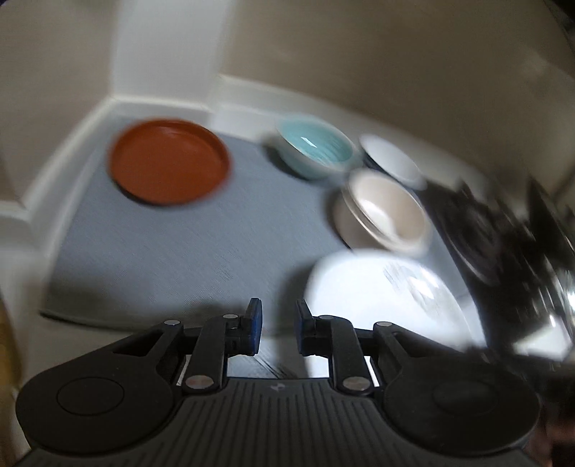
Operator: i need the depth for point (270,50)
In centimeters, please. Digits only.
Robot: 39.9
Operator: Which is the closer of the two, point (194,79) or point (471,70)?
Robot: point (194,79)
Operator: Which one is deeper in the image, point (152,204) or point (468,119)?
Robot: point (468,119)
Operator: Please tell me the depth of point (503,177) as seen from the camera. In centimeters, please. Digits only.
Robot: 69.6
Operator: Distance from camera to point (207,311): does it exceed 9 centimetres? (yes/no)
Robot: Yes.
